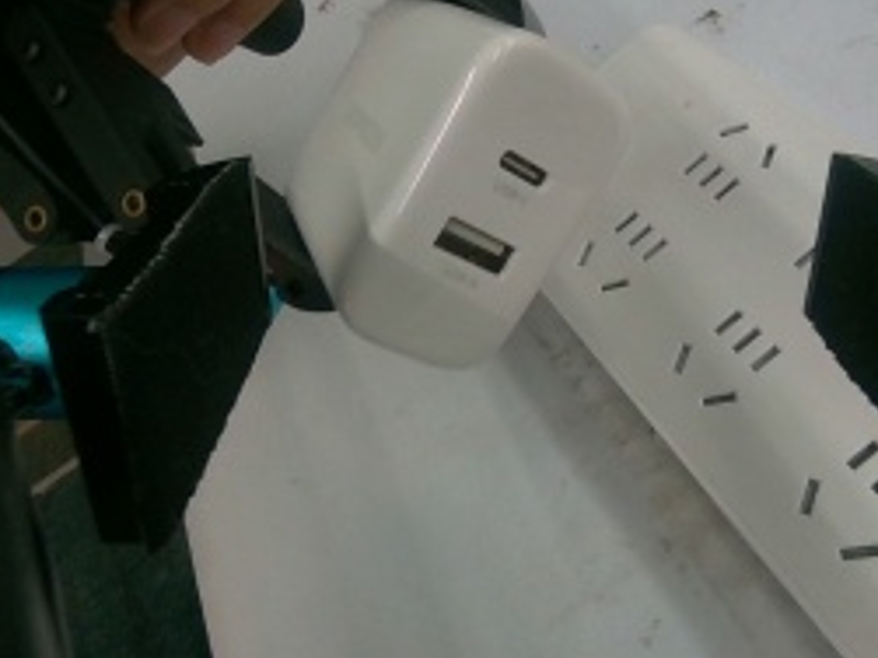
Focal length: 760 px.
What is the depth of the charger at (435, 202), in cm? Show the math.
Actual size ~ 5.4 cm
Edges: (363, 336), (528, 31)
Size in pixels = sqrt((528 - 363)**2 + (336 - 31)**2) = 347 px
Distance = focal length * actual size / size in pixels = 760 * 5.4 / 347 = 11.8 cm
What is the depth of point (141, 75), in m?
0.17
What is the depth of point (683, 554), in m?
0.19
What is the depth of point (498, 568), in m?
0.21
